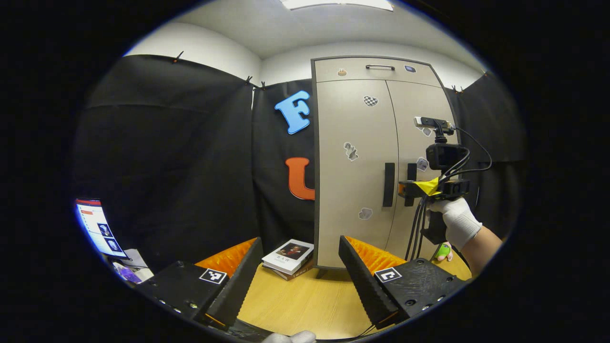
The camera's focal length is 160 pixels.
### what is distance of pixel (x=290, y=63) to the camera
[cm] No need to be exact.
136 centimetres

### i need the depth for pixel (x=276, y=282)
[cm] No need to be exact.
54 centimetres

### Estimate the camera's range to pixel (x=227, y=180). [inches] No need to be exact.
32 inches

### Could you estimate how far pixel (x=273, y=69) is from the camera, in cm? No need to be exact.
143 centimetres

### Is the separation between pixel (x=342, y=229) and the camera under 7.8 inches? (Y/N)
N

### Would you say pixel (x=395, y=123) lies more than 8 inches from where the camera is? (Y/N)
Y

